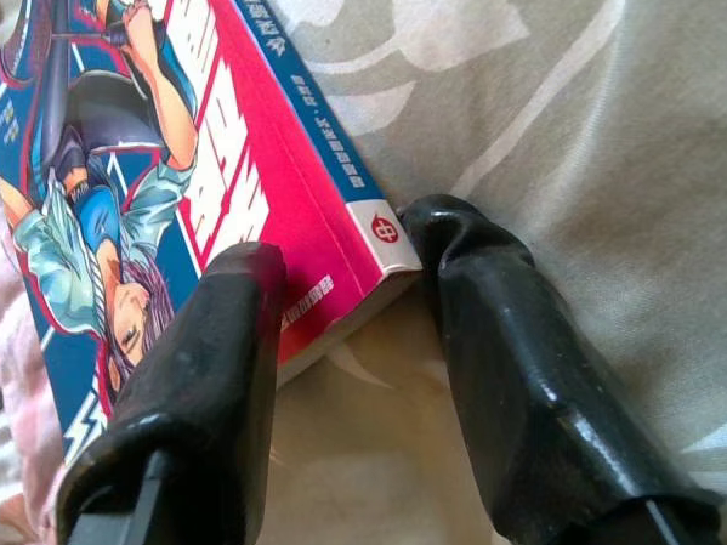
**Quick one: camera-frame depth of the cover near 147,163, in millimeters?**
It's about 154 mm away.

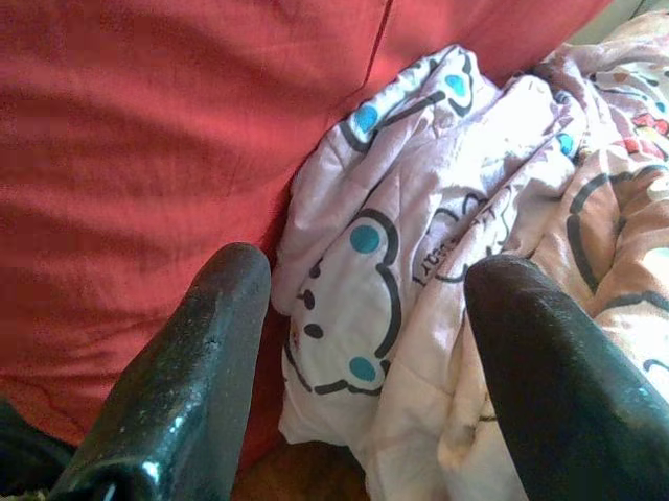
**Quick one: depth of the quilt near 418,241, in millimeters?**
It's about 383 mm away.

